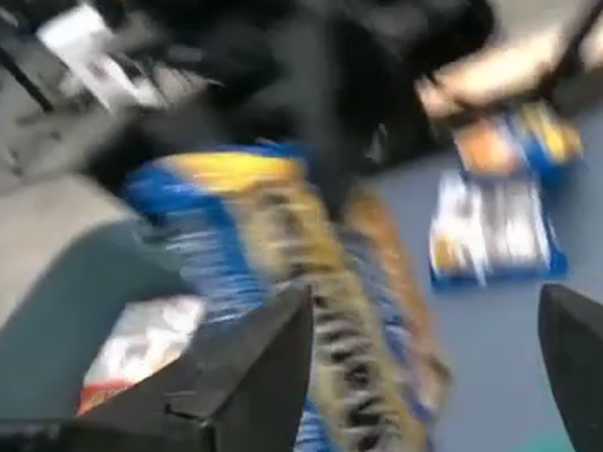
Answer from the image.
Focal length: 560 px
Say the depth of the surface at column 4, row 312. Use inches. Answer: 105.1 inches
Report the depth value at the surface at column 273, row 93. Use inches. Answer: 9.2 inches
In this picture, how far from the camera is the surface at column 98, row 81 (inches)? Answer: 149.3 inches
